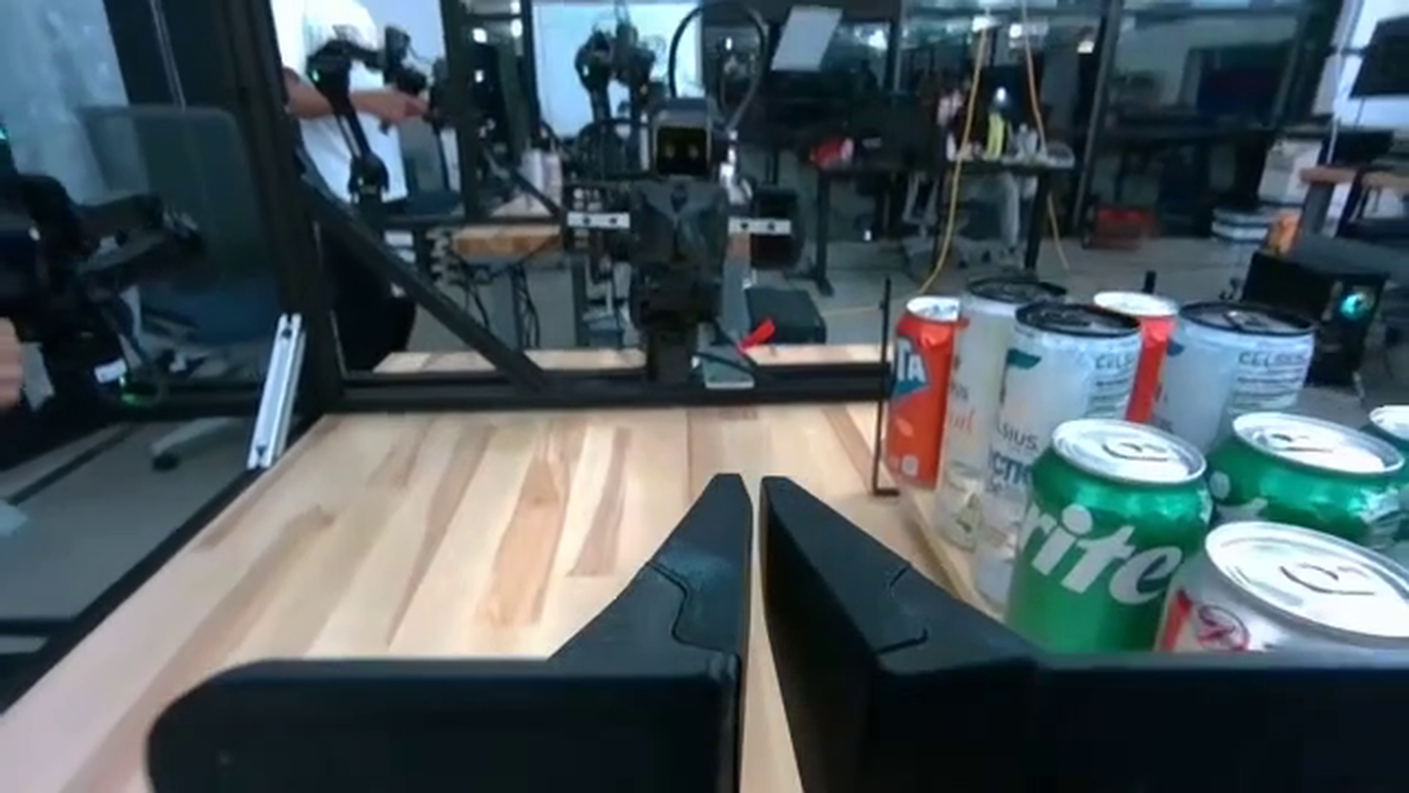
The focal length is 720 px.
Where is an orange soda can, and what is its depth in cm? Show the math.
Pixel: (927, 329)
Opposite edges: (906, 484), (931, 298)
Apparent size = √((931 − 906)² + (484 − 298)²) = 188 px
Real size ≈ 12.9 cm
Distance = focal length × real size / apparent size = 720 × 12.9 / 188 = 49.4 cm
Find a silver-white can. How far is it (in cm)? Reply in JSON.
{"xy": [996, 296], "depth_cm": 39.4}
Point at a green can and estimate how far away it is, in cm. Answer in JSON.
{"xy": [1112, 529], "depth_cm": 26.3}
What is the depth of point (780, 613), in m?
0.090
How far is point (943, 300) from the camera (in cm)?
48.6
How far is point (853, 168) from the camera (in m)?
4.579
